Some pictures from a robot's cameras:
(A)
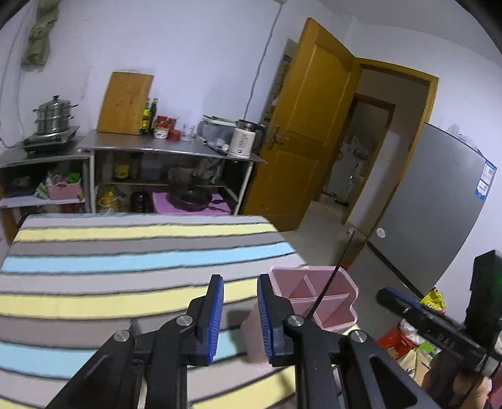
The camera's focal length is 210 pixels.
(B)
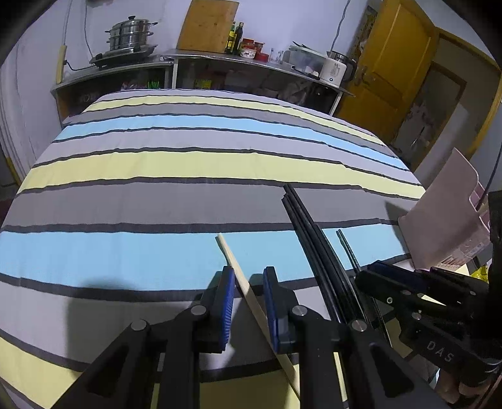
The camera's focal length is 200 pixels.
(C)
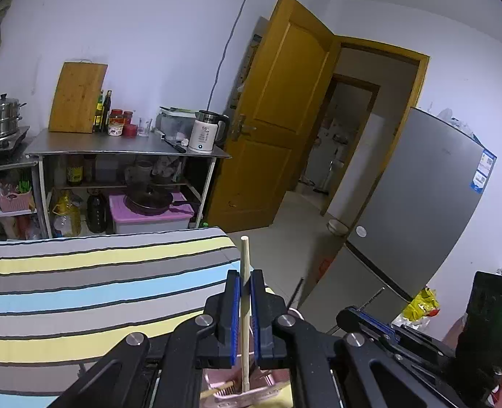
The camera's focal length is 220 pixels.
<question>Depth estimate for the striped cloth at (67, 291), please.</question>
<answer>295 millimetres</answer>
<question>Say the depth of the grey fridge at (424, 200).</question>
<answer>766 millimetres</answer>
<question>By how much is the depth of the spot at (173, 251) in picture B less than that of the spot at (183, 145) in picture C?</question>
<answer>1112 millimetres</answer>
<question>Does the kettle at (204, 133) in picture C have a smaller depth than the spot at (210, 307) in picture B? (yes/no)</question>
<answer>No</answer>
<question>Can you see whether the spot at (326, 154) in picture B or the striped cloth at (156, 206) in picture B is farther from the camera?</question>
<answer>The spot at (326, 154) in picture B</answer>
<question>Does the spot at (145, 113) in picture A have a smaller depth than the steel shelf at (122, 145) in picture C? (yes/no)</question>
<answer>No</answer>
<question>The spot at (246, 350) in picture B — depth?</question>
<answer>92 millimetres</answer>
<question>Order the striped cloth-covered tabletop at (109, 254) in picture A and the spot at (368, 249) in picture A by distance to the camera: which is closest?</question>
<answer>The striped cloth-covered tabletop at (109, 254) in picture A</answer>
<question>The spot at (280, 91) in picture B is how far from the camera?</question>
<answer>1279 millimetres</answer>
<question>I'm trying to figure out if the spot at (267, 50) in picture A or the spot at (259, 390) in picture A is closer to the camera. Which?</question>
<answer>The spot at (259, 390) in picture A</answer>
